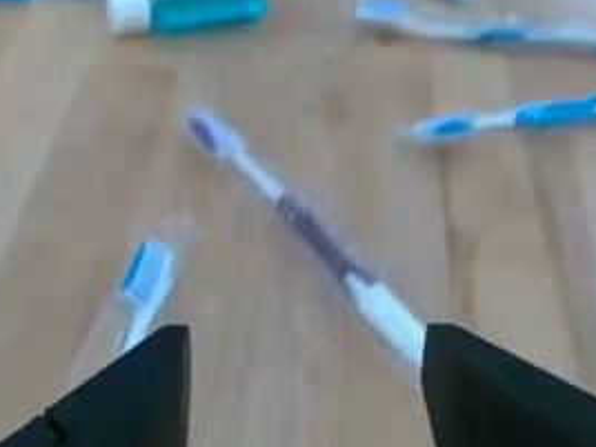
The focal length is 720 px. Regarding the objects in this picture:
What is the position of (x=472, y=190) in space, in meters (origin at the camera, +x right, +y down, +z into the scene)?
(0.084, -0.016, 0.358)

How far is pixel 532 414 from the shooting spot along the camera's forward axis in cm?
7.7

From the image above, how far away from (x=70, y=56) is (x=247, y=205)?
0.461 feet

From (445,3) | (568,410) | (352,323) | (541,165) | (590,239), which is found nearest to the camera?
(568,410)

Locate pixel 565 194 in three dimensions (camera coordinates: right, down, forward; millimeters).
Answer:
(131, -14, 368)

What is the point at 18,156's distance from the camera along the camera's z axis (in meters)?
0.323

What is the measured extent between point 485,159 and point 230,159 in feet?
0.434

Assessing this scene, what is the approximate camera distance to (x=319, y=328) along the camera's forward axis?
0.941ft

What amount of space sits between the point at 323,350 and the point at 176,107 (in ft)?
0.509

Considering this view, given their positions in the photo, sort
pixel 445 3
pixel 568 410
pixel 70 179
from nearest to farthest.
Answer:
pixel 568 410 → pixel 70 179 → pixel 445 3

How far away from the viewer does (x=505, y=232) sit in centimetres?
34.2

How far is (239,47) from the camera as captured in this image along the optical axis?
1.343 feet

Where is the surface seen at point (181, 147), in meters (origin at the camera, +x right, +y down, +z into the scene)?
(-0.057, -0.037, 0.346)

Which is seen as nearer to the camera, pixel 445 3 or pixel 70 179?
pixel 70 179

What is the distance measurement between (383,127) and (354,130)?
1.6cm

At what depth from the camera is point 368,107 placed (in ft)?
1.279

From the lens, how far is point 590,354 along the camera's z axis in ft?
0.986

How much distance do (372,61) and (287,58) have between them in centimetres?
5.0

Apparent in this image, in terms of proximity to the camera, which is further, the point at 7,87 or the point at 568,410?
the point at 7,87

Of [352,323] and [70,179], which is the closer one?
[352,323]

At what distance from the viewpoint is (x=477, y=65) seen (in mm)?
435

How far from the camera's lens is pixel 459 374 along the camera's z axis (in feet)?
0.305

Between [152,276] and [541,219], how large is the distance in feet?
0.619
